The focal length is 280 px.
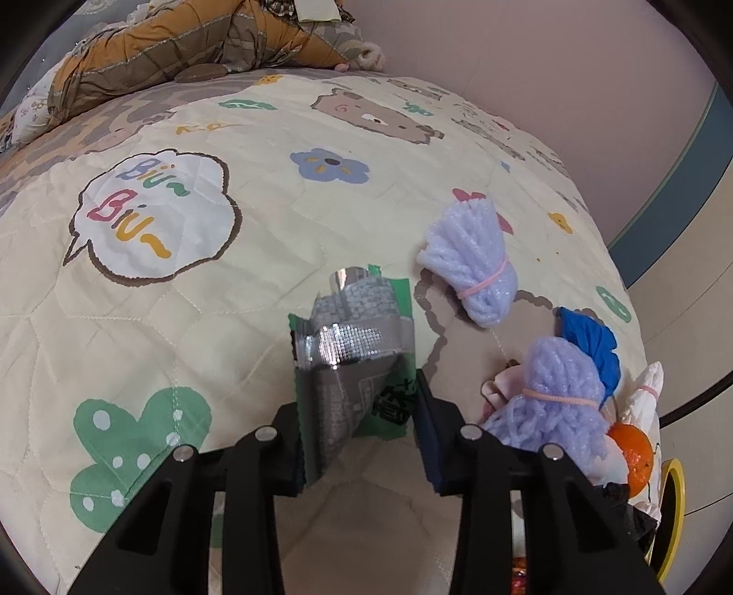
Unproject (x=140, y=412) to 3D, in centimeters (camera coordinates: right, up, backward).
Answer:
(-10.0, -4.5, -8.9)

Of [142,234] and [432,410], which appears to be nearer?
[432,410]

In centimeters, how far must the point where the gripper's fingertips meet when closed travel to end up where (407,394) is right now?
3.5

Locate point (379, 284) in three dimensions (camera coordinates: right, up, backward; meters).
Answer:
(0.004, 0.009, -0.092)

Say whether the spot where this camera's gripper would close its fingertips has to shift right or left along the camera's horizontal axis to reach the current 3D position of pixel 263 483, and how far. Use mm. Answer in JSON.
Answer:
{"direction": "left", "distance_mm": 27}

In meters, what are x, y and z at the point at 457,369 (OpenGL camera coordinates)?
(0.052, -0.034, -0.154)

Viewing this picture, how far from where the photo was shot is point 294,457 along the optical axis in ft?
0.237

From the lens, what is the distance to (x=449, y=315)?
17.6 cm

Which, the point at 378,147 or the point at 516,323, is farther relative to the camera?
the point at 378,147

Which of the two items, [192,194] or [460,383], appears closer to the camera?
[460,383]

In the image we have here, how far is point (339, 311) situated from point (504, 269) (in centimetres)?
12.1

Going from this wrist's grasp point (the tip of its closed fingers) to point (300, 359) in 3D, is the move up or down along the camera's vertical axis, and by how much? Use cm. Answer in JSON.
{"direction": "up", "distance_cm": 2.1}

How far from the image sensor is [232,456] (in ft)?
0.213

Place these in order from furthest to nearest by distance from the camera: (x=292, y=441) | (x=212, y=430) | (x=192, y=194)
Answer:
(x=192, y=194)
(x=212, y=430)
(x=292, y=441)

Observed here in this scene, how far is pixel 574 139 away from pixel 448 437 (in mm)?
1648

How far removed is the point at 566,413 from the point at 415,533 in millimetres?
86

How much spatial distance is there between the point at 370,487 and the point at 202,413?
8.0cm

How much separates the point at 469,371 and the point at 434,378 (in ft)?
0.083

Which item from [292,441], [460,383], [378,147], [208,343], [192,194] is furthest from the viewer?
[378,147]

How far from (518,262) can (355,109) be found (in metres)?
0.374

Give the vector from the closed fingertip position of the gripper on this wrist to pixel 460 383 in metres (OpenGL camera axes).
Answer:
(0.053, -0.006, -0.019)

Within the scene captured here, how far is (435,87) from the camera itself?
39.39 inches

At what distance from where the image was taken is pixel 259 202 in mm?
187

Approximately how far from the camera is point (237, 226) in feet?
0.547

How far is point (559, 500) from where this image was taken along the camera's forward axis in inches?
1.76

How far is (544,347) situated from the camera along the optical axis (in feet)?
0.373

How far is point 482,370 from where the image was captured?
159 mm
